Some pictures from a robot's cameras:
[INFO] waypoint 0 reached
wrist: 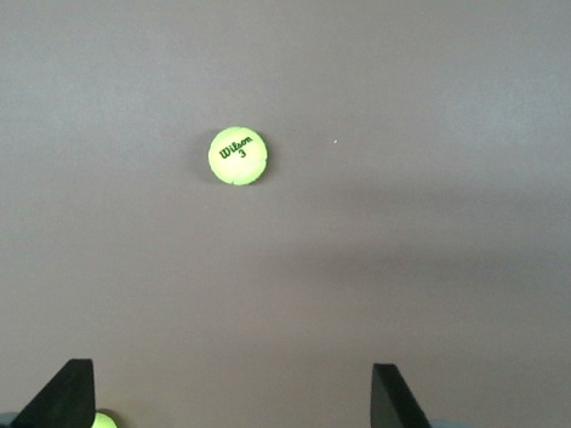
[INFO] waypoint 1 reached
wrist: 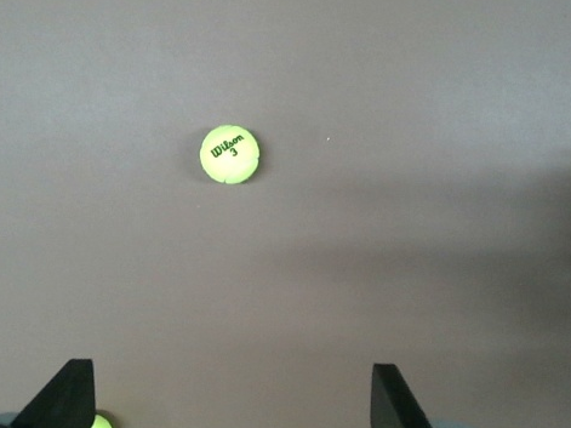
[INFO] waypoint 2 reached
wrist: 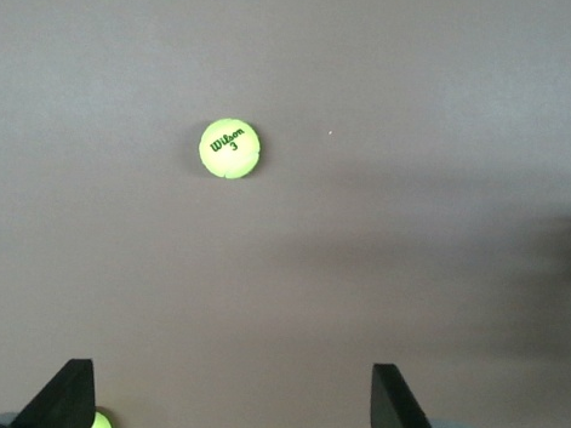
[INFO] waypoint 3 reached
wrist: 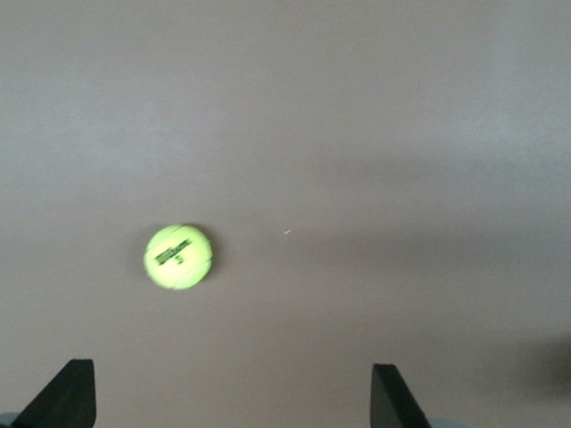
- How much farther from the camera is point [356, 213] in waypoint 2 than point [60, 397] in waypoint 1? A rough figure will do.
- 47 cm
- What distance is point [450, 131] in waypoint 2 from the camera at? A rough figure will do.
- 58 cm
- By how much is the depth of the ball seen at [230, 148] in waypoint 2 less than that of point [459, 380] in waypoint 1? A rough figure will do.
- 14 cm
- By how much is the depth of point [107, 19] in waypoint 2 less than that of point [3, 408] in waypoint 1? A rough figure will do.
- 8 cm
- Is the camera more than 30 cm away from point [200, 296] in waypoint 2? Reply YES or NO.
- YES
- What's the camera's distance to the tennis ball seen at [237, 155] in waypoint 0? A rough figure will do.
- 53 cm
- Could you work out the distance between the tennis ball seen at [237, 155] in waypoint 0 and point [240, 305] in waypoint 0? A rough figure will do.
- 21 cm
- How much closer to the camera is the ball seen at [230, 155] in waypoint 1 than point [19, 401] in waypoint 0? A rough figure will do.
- 10 cm
